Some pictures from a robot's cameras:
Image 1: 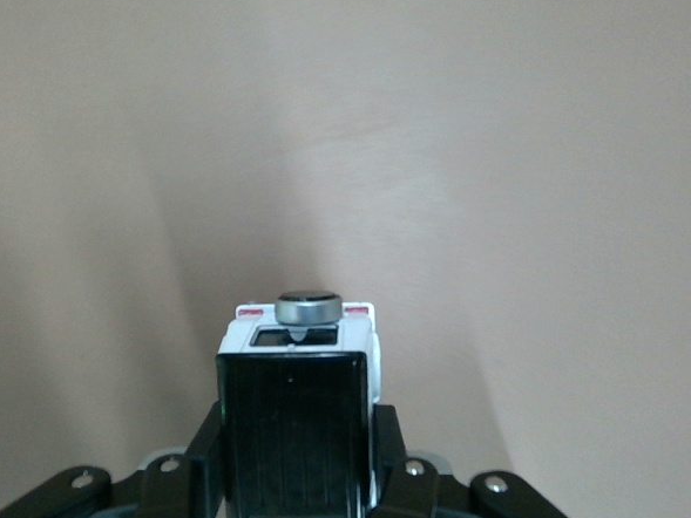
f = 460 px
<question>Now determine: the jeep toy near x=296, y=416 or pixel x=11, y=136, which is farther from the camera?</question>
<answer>pixel x=11, y=136</answer>
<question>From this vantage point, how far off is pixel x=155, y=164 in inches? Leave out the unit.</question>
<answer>9.8</answer>
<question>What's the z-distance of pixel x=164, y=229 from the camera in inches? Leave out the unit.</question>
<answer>9.9</answer>
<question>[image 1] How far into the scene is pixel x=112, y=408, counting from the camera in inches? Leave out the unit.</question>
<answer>10.0</answer>
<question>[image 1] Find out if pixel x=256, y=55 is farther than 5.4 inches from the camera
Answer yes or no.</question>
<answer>Yes.</answer>
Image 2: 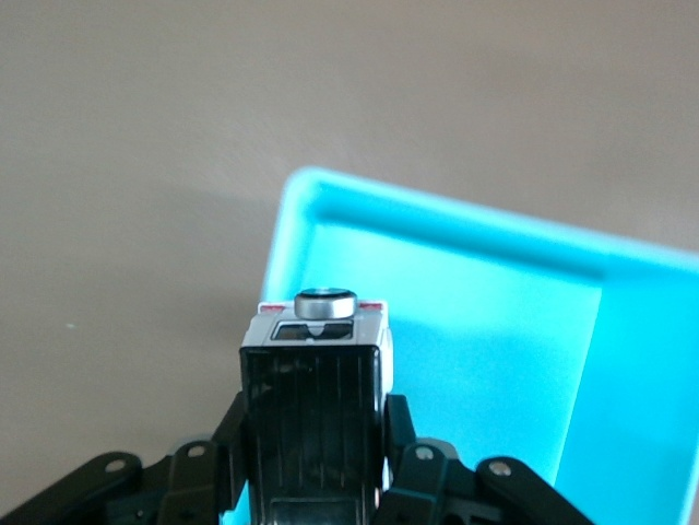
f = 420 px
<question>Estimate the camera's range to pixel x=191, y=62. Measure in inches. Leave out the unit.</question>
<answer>12.1</answer>
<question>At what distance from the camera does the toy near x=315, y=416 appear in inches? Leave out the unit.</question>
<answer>5.3</answer>
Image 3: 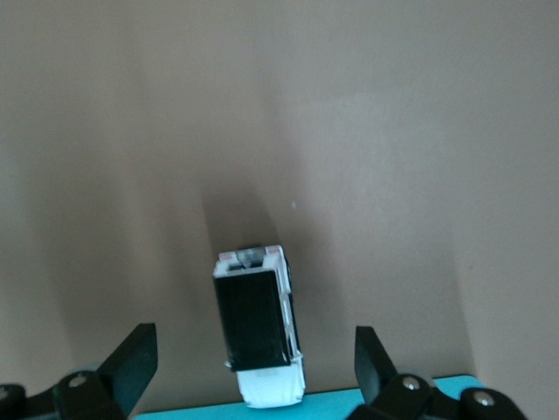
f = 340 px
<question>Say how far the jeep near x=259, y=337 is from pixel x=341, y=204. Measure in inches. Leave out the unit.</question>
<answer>4.6</answer>
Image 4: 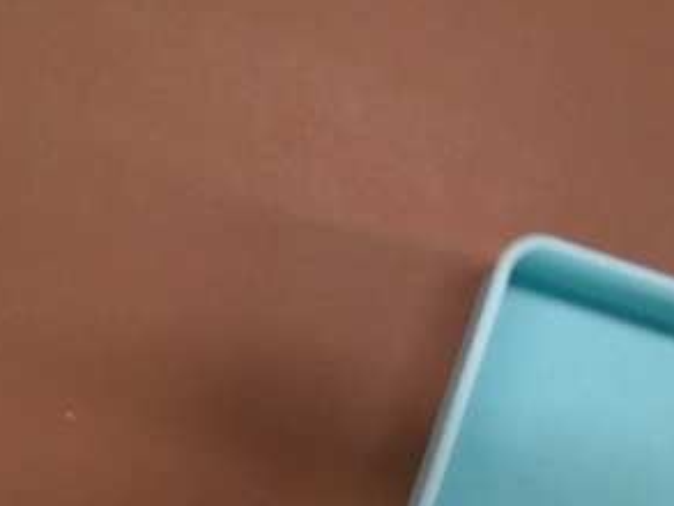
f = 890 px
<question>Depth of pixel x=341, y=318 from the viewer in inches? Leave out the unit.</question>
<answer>15.8</answer>
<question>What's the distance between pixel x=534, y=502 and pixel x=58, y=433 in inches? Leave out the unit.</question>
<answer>8.7</answer>
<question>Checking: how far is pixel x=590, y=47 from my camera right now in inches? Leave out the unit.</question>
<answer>15.7</answer>
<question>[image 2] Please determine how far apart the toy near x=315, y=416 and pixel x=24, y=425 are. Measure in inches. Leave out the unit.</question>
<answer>11.8</answer>
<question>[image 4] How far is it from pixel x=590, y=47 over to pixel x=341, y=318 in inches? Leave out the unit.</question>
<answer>6.3</answer>
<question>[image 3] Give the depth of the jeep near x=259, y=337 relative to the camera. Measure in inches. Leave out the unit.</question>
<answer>8.8</answer>
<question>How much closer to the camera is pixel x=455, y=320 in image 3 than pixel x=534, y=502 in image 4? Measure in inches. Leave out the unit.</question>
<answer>4.7</answer>
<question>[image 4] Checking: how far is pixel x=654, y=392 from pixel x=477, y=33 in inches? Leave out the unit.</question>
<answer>7.0</answer>
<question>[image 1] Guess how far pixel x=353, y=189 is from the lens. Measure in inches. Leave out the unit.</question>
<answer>10.1</answer>
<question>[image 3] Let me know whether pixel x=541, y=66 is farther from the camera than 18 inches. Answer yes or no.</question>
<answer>No.</answer>
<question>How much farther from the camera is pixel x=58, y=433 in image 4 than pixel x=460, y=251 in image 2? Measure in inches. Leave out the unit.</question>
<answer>3.7</answer>
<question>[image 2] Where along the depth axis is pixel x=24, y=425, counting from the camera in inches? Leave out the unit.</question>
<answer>12.2</answer>
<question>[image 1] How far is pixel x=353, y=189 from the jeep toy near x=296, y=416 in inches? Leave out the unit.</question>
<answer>6.0</answer>
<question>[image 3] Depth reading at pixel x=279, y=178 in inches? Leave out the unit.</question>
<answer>10.6</answer>
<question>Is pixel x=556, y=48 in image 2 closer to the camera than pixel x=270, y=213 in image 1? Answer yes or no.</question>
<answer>No.</answer>
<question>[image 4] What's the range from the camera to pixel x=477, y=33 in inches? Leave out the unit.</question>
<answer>15.7</answer>
